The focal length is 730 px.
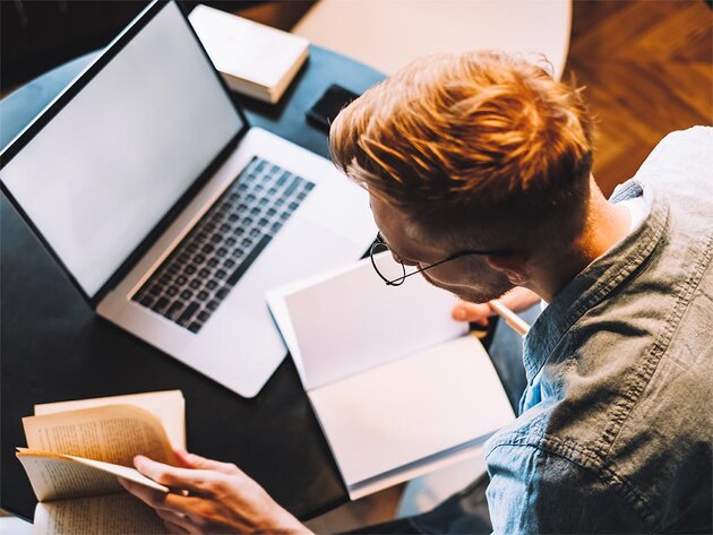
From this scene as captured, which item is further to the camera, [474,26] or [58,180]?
[474,26]

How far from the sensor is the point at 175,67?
98cm

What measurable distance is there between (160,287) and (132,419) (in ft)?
0.76

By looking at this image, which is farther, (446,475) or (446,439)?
(446,475)

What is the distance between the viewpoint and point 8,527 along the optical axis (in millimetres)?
1006

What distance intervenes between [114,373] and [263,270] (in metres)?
0.24

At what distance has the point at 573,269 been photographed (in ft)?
2.45

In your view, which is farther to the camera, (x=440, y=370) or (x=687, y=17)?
(x=687, y=17)

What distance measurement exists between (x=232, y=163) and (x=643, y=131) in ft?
4.20

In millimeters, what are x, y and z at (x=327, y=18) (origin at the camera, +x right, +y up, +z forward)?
(-62, 539, 1570)

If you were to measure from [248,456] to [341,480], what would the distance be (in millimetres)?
122

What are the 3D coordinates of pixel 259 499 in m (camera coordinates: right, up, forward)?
(-0.12, -0.28, 0.87)

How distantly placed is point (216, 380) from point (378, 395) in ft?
0.71

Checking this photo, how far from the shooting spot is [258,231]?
1.06 m

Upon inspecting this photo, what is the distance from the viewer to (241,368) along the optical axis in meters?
0.97

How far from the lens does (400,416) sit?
931 millimetres

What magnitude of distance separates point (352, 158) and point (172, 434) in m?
0.45

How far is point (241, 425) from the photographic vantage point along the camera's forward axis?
942 millimetres

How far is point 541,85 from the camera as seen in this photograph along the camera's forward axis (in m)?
0.67

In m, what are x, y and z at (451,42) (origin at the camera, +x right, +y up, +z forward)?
(0.20, 0.47, 1.53)

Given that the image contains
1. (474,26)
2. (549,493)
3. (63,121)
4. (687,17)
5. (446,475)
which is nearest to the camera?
(549,493)

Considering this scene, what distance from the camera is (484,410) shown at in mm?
936

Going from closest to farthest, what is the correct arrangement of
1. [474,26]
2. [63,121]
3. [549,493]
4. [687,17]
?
[549,493] → [63,121] → [474,26] → [687,17]
